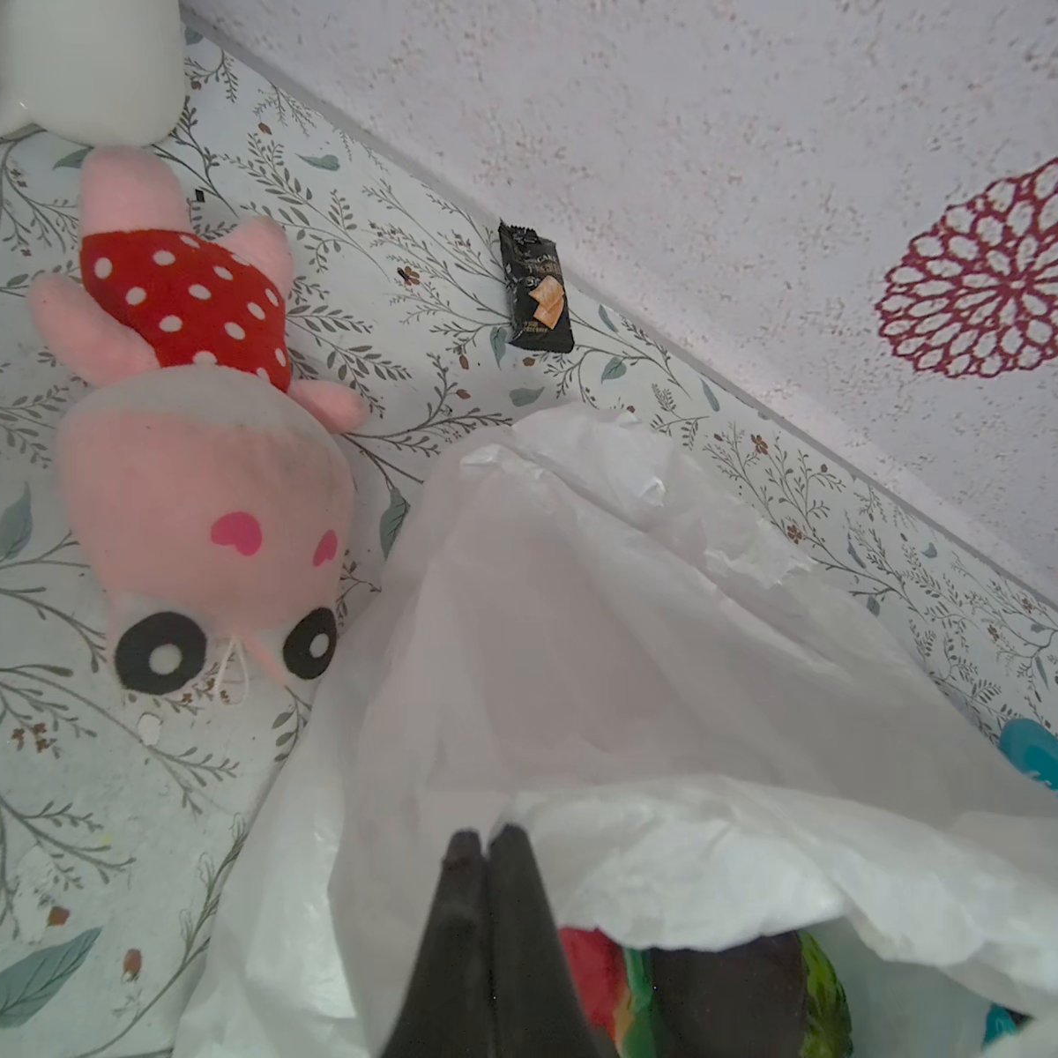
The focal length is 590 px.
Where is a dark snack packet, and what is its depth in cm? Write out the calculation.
Position in the image: (540, 314)
Endpoints: (530, 229), (542, 350)
Size in pixels = sqrt((542 - 530)**2 + (350 - 229)**2) = 122 px
Physical size ~ 8.4 cm
Depth = focal length * physical size / size in pixels = 590 * 8.4 / 122 = 40.6 cm
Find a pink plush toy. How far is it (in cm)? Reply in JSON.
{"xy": [199, 460], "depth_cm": 19.9}
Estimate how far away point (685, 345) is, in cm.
52.5
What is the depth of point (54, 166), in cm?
30.8
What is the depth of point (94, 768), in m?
0.224
